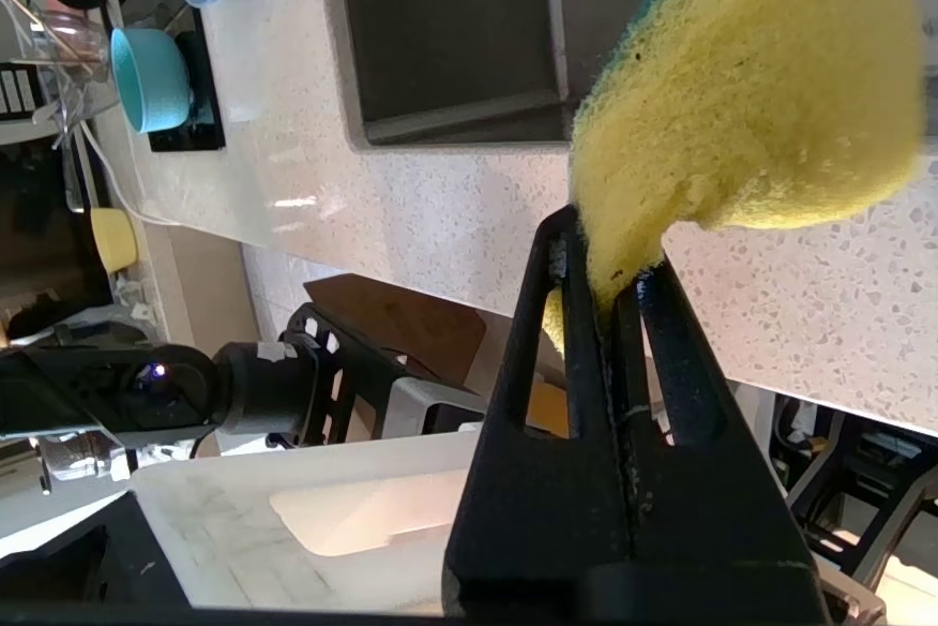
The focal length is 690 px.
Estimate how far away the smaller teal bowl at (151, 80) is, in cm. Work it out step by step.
Physical span ≈ 11.6 cm
Endpoints: (142, 29), (160, 130)
Span in pixels = √((160 - 142)² + (130 - 29)²) = 103 px
Depth = focal length × physical span / span in pixels = 690 × 11.6 / 103 = 77.7 cm
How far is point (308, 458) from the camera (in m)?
0.407
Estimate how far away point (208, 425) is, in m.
0.616
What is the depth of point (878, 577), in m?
0.936
